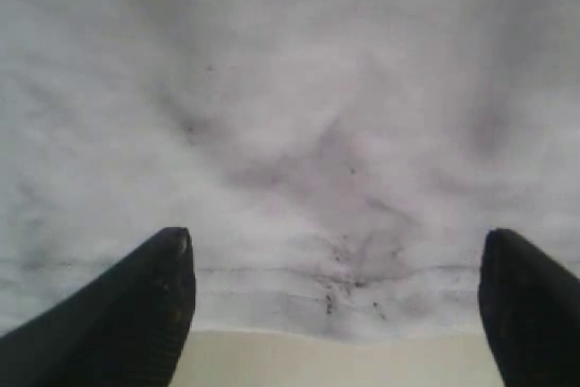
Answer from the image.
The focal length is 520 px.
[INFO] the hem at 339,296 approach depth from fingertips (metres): 0.028
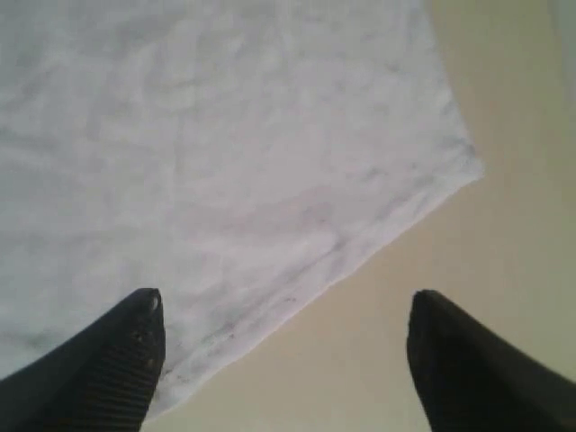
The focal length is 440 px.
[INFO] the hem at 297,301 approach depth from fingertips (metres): 0.136
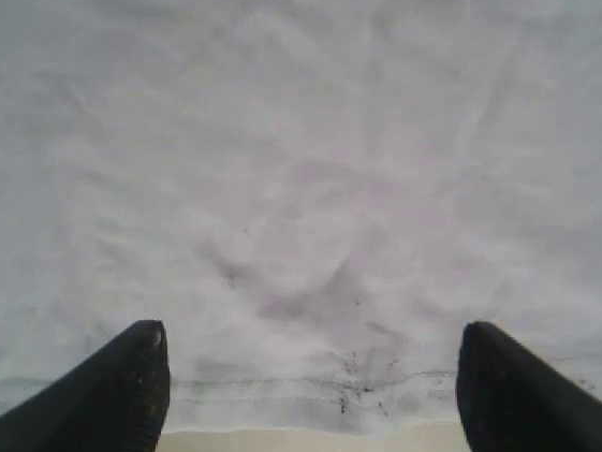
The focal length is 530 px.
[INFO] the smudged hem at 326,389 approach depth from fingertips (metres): 0.064
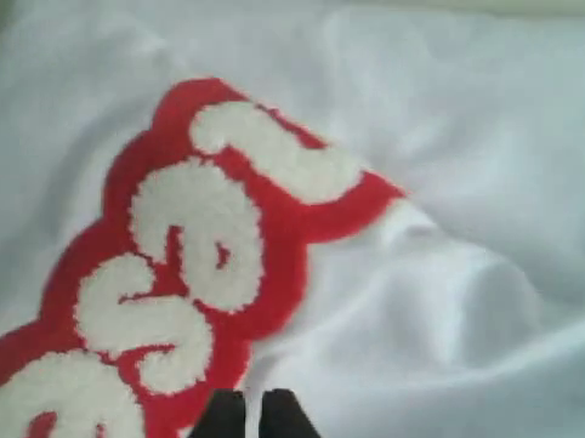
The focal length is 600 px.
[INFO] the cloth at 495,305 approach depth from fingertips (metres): 0.064
